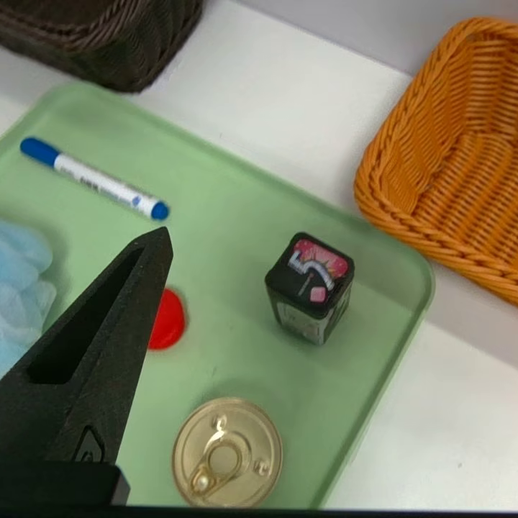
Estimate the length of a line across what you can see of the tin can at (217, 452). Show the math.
Physical size ≈ 6.4 cm
Opposite edges: (173, 452), (281, 452)
Apparent size = 281 - 173 = 108 px
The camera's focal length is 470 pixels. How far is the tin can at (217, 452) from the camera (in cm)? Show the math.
Depth = focal length × physical size / apparent size = 470 × 6.4 / 108 = 27.9 cm
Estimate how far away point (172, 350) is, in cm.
33.5
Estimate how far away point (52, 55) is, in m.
0.39
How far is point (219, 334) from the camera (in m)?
0.34
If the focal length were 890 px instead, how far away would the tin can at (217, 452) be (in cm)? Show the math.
Depth = focal length × physical size / apparent size = 890 × 6.4 / 108 = 52.7 cm
